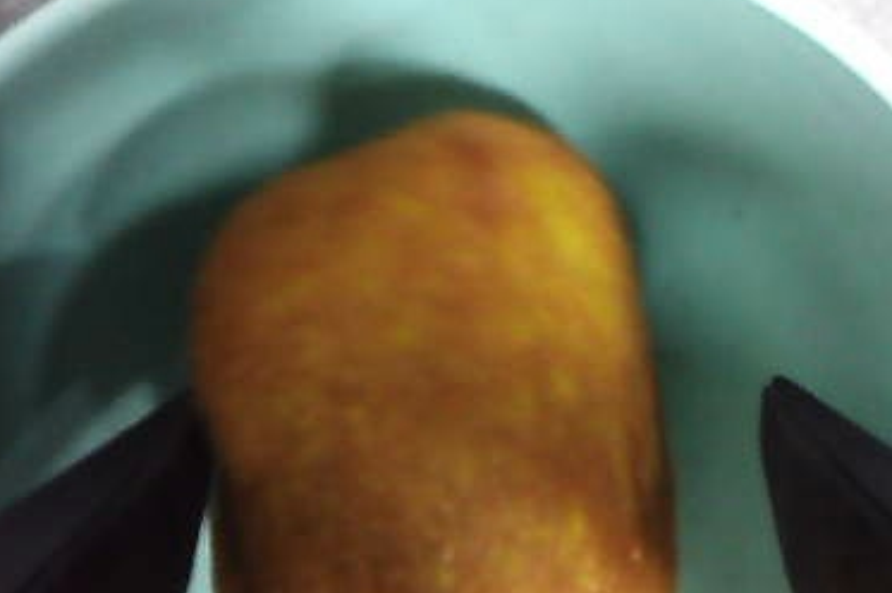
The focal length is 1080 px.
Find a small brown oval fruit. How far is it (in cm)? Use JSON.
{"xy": [443, 534], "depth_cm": 9.9}
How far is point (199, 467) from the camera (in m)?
0.117
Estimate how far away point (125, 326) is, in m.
0.141
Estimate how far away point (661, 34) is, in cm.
12.1
